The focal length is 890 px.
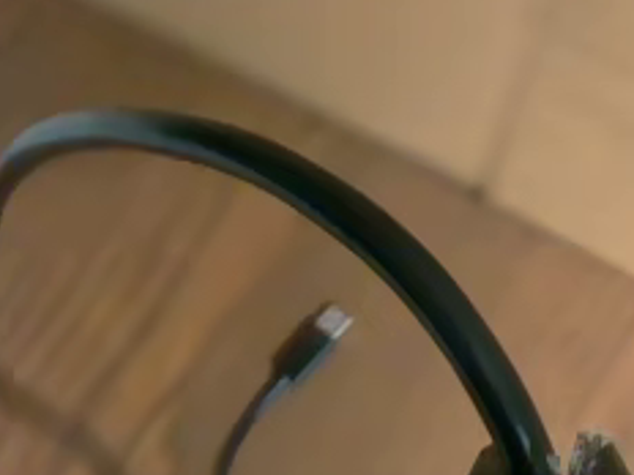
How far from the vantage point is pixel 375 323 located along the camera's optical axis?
0.434m

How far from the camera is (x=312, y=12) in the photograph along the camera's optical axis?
390mm

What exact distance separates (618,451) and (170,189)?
253mm

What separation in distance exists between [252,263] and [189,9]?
0.127 meters

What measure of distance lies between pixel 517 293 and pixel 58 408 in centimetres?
21.5

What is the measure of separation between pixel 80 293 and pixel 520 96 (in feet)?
0.751

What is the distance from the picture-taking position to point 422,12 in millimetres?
341

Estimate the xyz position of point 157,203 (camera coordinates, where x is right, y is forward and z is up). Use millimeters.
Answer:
(-75, 465, 17)

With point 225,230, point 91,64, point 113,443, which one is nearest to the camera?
point 113,443

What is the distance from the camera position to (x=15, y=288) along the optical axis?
45.5 centimetres

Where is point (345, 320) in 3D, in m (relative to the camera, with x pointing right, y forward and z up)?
(0.015, 0.436, -0.040)

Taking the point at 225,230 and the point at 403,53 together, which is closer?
the point at 403,53

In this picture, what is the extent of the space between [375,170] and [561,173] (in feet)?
0.359

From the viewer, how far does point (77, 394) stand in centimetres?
43.5

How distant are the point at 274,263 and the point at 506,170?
122 millimetres

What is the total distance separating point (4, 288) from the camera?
45.5cm

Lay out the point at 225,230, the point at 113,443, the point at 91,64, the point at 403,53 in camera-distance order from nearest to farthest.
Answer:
the point at 403,53, the point at 113,443, the point at 225,230, the point at 91,64

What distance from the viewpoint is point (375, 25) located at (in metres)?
0.369

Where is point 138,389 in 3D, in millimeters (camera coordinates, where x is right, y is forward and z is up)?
(-77, 433, -68)

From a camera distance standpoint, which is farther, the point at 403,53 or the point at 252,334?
the point at 252,334

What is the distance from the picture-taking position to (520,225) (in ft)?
1.457

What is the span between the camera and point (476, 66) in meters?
0.351
